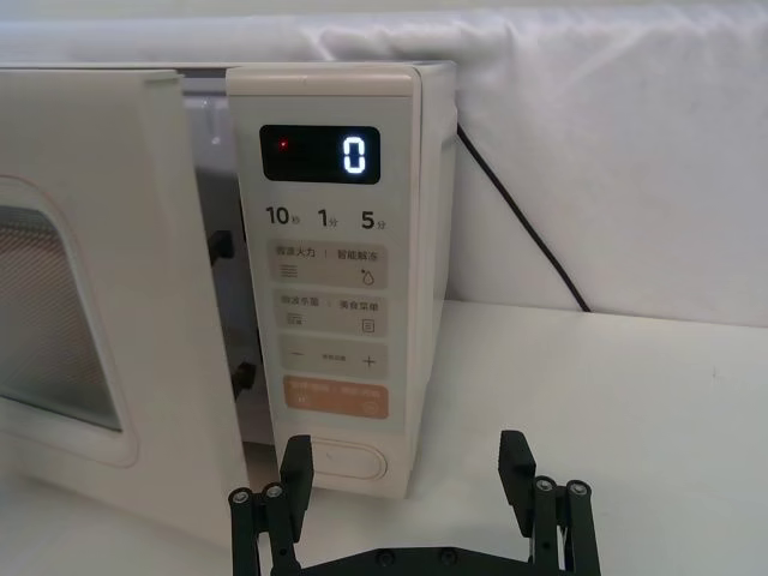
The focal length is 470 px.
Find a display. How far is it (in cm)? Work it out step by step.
Position in the image: (318, 154)
Endpoints: (261, 152), (380, 155)
Apparent span = sqrt((380 - 261)^2 + (155 - 152)^2) = 119 px
Physical span ≈ 5.2 cm
Depth = focal length * physical span / apparent span = 470 * 5.2 / 119 = 20.5 cm
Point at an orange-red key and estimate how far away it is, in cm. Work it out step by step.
Position in the image: (336, 397)
Endpoints: (284, 391), (388, 403)
Apparent span = sqrt((388 - 284)^2 + (403 - 391)^2) = 105 px
Physical span ≈ 5.8 cm
Depth = focal length * physical span / apparent span = 470 * 5.8 / 105 = 26.0 cm
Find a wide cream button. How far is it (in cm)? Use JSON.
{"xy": [340, 461], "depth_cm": 28.0}
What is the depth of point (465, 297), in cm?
55.5
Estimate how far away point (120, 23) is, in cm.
49.3
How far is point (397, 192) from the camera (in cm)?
20.2
